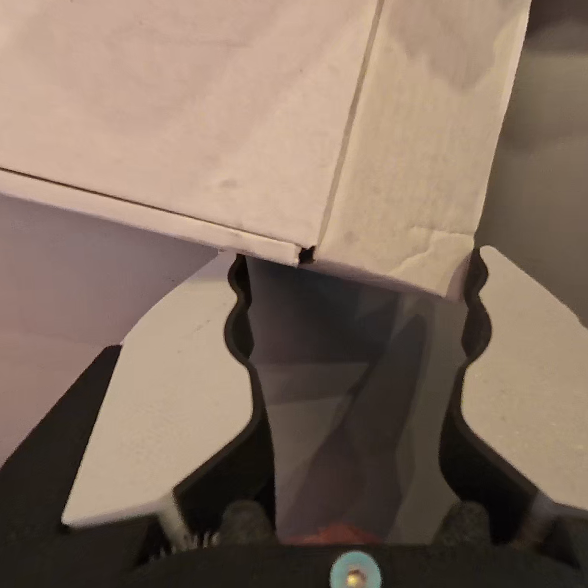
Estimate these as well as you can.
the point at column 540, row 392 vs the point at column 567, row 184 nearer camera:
the point at column 540, row 392
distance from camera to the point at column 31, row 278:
16 centimetres
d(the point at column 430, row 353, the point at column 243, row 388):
10 centimetres
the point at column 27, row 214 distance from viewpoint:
16 centimetres
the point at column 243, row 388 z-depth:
8 centimetres
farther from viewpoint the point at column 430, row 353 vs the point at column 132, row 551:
the point at column 430, row 353
